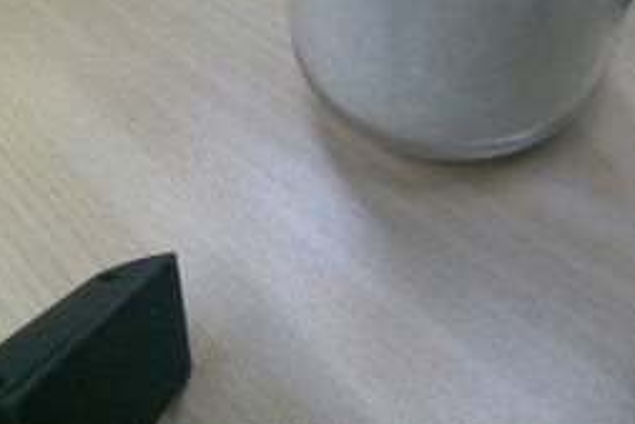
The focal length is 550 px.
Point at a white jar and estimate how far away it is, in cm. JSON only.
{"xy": [460, 38], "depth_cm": 11.2}
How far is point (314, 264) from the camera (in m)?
0.137
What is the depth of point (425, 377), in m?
0.124
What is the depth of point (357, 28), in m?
0.116
